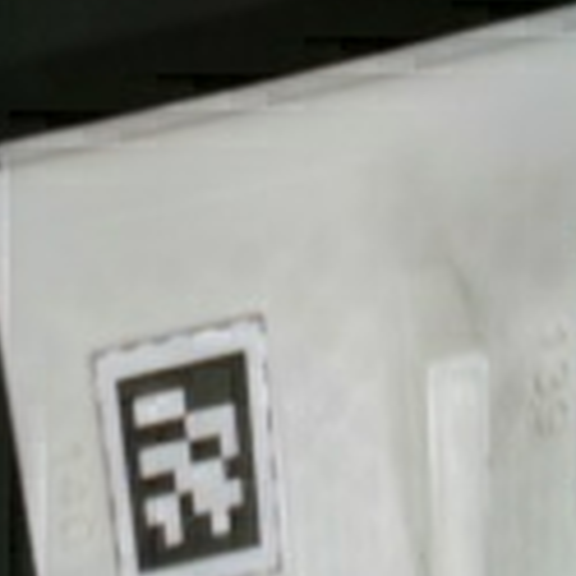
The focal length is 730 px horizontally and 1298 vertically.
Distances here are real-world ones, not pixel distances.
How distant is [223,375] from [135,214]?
1.9 cm

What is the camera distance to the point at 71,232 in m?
0.105

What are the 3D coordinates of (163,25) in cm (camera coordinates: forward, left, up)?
(11.2, 1.9, 2.3)

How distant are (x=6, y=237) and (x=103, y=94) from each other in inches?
0.78

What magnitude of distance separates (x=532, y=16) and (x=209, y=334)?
56 mm

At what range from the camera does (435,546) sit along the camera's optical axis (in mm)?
99

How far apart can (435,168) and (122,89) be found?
0.160 ft

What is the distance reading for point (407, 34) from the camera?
0.376 feet

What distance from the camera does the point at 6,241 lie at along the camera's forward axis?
0.104m

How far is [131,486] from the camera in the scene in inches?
4.45

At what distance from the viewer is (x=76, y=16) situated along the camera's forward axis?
0.365 feet

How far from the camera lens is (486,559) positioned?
0.098m

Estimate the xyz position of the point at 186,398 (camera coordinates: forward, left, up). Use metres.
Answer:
(0.111, 0.015, -0.010)

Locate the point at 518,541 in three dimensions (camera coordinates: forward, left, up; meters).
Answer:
(0.118, -0.037, -0.023)

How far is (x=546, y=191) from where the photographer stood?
0.351 feet

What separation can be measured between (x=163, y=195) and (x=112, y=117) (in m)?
0.016

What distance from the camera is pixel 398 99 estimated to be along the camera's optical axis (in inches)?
4.09

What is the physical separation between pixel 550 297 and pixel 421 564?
0.030 m
